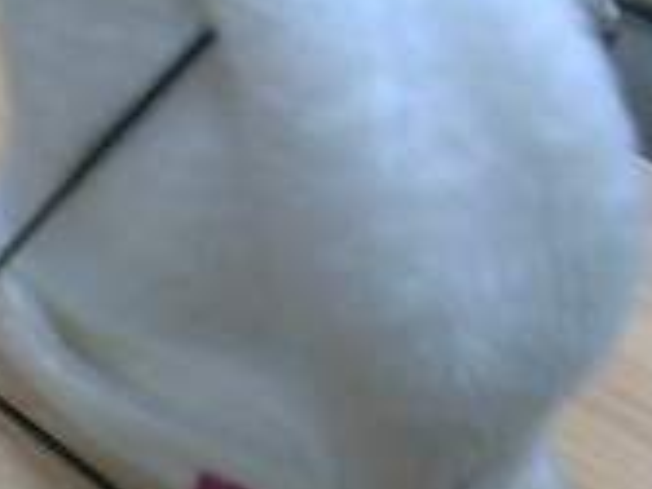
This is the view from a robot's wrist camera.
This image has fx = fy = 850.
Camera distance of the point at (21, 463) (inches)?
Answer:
About 10.4 inches
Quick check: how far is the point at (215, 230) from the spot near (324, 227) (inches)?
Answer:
About 1.9 inches
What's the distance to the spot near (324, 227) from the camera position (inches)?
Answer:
About 5.5 inches
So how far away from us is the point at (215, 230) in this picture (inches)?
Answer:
About 7.2 inches
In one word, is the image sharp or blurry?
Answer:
Blurry
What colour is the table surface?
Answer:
Light wood brown
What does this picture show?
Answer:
A close-up of a soft, fuzzy white object on a light wooden surface, with thin dark rods or strips at the left.
